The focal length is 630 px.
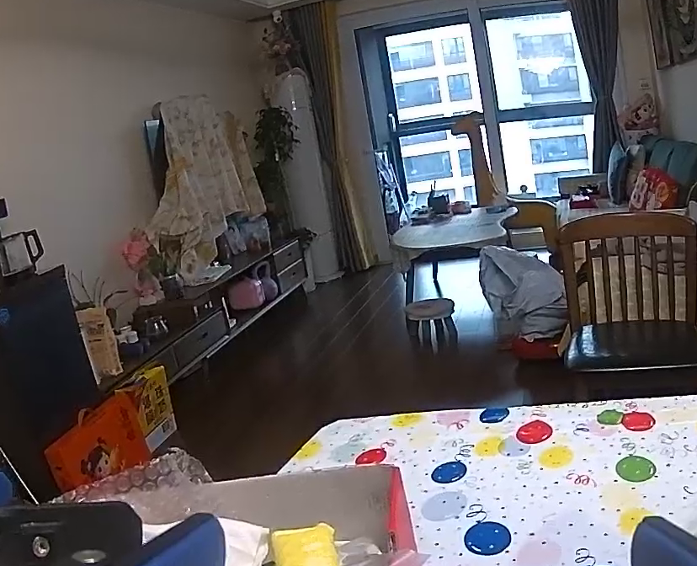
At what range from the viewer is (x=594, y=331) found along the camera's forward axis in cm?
184.6

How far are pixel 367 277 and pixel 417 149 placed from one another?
122.1cm

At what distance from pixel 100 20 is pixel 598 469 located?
3520 mm

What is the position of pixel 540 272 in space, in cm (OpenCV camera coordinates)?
(82.5, -5.7, 264.1)

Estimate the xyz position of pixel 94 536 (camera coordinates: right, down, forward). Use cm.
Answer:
(-7.4, 6.8, 15.7)

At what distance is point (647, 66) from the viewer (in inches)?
166.75

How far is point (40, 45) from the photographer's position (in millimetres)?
2714

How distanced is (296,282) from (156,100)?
66.53 inches

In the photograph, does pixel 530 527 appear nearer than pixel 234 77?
Yes

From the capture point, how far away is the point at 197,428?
2.779 meters

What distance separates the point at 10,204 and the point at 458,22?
3747mm

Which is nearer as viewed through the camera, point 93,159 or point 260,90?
point 93,159

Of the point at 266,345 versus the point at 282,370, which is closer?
the point at 282,370

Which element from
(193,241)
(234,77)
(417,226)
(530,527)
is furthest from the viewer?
(234,77)

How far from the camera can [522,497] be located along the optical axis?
584mm

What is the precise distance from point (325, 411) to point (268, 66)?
3261 millimetres

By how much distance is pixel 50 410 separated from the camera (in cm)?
216.7

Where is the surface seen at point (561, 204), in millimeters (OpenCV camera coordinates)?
(1525, -601, 4357)

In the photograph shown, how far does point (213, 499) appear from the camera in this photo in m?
0.517

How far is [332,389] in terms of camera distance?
2916 millimetres

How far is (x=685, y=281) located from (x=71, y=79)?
115.99 inches

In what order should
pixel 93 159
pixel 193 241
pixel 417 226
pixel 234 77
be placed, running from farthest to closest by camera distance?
pixel 234 77
pixel 417 226
pixel 193 241
pixel 93 159

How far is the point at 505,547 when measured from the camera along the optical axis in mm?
513
